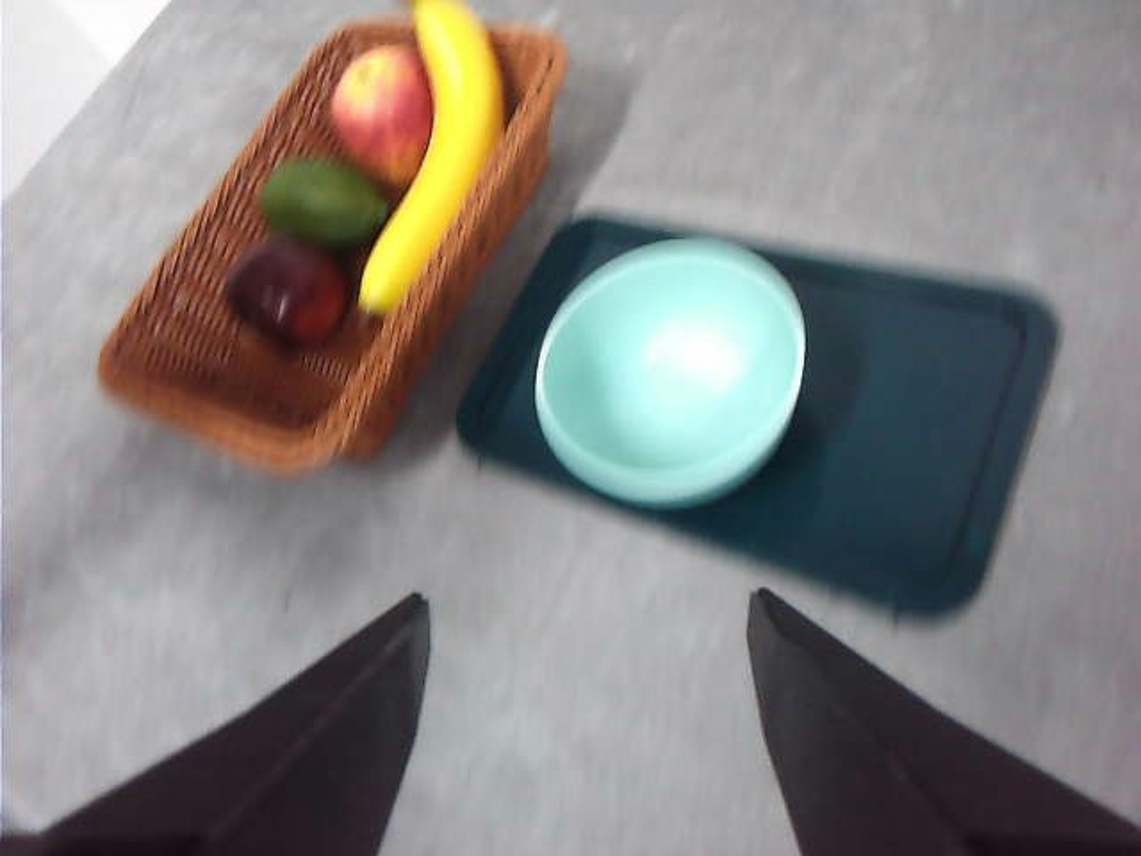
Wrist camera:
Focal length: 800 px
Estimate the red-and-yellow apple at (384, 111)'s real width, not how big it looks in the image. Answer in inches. 2.5 in
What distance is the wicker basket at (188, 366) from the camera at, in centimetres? 49.7 cm
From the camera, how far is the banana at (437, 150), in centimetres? 47.1 cm
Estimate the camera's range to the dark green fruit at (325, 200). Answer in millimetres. 475 mm
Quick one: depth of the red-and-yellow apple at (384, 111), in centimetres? 47.9 cm
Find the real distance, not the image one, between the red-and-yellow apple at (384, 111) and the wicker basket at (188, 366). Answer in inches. 7.7 in
